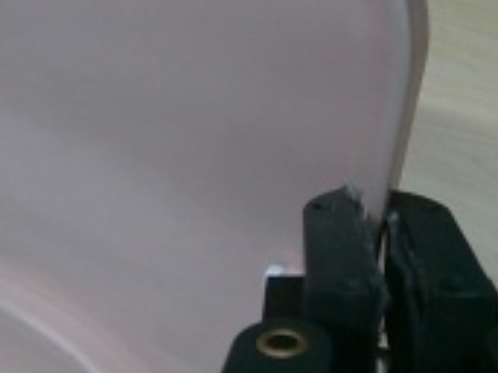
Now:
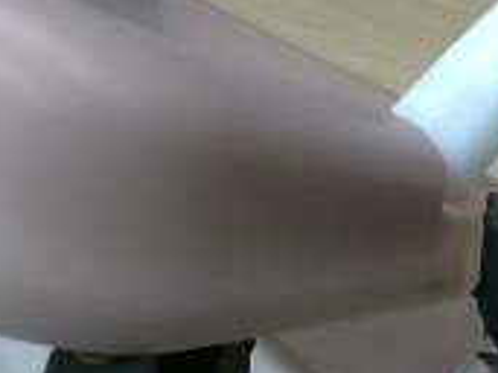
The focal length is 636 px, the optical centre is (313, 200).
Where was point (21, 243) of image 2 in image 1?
out of view
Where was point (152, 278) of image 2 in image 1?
out of view
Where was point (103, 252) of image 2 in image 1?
out of view
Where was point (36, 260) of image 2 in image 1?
out of view
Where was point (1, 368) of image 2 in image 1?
out of view
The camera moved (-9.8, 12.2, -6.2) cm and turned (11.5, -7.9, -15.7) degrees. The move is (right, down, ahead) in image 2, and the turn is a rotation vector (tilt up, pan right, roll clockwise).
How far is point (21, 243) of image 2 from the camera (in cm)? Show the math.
In image 1: out of view, so can't triangulate
Depth by eye ≈ 6.1 cm
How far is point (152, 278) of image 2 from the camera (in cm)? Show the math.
In image 1: out of view, so can't triangulate
Depth by eye ≈ 6.6 cm
